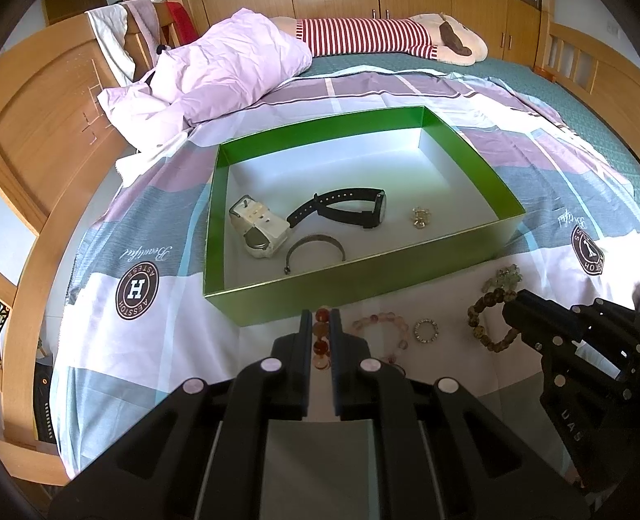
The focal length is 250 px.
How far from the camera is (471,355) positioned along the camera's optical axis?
6.98 inches

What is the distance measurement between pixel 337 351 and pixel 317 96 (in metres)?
0.543

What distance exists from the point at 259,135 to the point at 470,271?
275mm

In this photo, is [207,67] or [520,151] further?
[207,67]

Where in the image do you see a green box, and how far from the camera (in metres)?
(359, 279), 0.182 metres

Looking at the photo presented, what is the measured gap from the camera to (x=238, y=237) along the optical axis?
0.265 m

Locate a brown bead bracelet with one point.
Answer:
[489, 320]

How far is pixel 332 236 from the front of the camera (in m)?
0.259

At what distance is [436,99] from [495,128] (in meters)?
0.150

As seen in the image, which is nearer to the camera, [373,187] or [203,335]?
[203,335]

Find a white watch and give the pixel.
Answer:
(259, 234)

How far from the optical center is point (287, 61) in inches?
19.16

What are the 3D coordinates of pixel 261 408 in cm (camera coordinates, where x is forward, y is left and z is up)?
(6.1, 1.7, -4.2)

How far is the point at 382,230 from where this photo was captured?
0.255m

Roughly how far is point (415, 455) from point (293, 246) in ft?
0.739

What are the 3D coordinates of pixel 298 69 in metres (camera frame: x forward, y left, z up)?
(0.530, 0.056, 0.505)

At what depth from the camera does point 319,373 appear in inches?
7.54

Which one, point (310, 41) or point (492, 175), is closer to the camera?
point (492, 175)

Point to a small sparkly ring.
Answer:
(426, 330)

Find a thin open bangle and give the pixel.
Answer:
(314, 248)

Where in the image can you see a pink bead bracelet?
(384,326)

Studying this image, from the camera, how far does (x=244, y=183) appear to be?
314 millimetres

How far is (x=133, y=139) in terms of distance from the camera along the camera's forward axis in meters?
0.366
